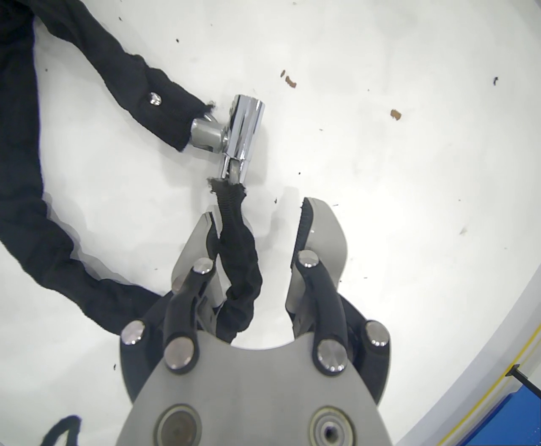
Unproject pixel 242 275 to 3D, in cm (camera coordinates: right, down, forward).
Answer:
(-1.0, 3.4, 11.8)

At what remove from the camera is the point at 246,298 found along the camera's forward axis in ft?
0.423

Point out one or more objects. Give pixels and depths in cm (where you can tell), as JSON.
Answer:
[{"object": "chain", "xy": [236, 254]}, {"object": "black woven cloth sleeve", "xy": [127, 80], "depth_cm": 10.2}, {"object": "desk", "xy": [401, 190], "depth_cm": 15.7}, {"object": "lock", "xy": [241, 131], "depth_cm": 11.4}]

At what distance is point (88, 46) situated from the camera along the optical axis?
95 millimetres

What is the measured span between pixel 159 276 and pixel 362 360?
0.138 meters

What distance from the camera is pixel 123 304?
0.446 feet

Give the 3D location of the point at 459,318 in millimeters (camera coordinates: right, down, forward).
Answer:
(238, 119, 217)

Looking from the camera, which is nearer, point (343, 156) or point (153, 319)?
point (153, 319)

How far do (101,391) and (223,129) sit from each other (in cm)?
24.5

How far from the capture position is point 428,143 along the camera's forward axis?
0.148m

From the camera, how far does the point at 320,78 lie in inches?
4.93

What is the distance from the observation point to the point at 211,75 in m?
0.118

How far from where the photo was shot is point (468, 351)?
0.241m

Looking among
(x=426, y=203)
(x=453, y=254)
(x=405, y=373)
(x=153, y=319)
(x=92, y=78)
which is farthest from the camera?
(x=405, y=373)

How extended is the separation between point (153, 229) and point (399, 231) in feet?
0.640

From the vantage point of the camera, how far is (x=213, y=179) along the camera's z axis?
12.0 cm

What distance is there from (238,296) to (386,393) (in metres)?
0.273

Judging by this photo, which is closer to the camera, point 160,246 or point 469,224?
point 160,246
